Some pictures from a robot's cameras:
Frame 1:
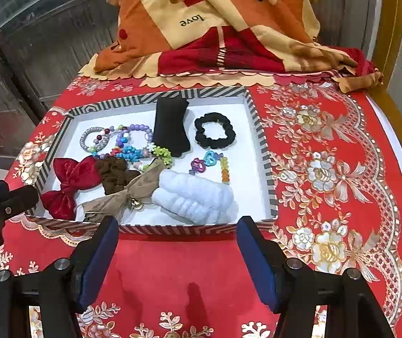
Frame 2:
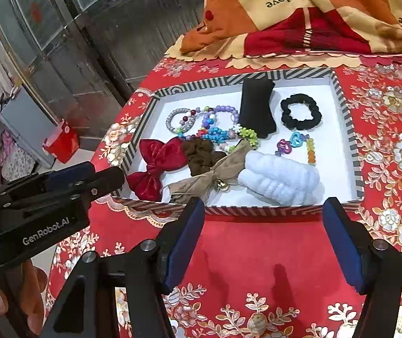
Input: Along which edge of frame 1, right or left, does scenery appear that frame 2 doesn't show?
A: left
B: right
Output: B
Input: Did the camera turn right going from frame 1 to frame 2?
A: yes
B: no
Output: B
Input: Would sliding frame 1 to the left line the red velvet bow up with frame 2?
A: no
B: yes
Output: A
